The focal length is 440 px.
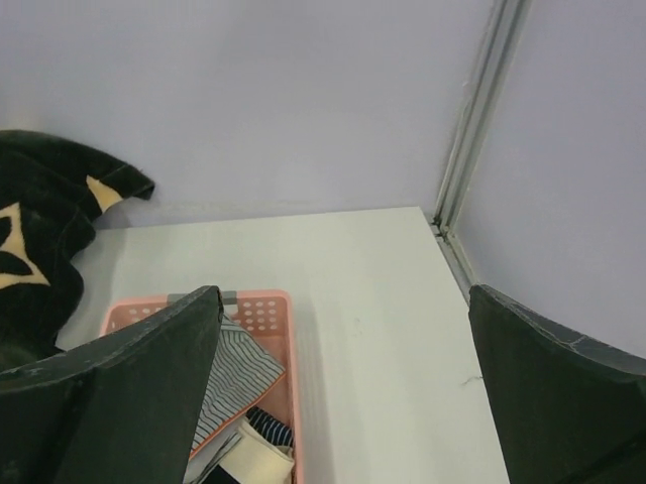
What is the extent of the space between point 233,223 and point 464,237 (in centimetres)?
40.3

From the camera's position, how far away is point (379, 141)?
27.54 inches

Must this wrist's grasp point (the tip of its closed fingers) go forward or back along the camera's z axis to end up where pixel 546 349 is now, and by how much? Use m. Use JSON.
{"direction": "back", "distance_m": 0.061}

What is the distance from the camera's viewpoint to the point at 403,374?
0.551 metres

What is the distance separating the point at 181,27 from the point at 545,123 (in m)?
0.470

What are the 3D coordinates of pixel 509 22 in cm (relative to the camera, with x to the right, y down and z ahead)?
(24.4, -28.8, 55.5)

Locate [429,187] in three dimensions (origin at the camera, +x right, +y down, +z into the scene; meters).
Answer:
(0.192, -0.099, 0.775)

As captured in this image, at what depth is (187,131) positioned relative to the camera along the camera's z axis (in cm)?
65.1

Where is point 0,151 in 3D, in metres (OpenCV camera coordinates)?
(-0.386, -0.109, 0.543)

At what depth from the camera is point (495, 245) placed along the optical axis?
66.4 centimetres

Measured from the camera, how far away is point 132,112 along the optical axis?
62.3 centimetres

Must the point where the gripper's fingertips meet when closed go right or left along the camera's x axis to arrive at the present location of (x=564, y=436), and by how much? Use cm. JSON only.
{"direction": "right", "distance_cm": 4.0}

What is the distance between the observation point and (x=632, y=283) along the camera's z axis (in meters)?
0.415

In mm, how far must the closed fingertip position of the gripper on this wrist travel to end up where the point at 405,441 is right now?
413

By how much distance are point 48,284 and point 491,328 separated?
1.770 feet

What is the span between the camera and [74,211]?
602mm

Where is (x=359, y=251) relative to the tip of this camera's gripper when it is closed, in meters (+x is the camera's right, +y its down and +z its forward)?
(0.053, -0.002, 0.555)

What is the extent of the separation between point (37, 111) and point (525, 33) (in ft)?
2.148

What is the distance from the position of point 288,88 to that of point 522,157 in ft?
1.113

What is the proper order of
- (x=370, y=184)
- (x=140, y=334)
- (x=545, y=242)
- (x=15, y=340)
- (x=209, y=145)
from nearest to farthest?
1. (x=140, y=334)
2. (x=15, y=340)
3. (x=545, y=242)
4. (x=209, y=145)
5. (x=370, y=184)

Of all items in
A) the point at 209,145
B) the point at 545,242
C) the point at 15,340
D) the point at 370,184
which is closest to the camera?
the point at 15,340

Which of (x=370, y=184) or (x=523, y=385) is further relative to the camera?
(x=370, y=184)

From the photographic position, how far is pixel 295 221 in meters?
0.750

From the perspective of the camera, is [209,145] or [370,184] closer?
[209,145]

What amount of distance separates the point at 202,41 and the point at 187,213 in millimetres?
277

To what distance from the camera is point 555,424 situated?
85mm
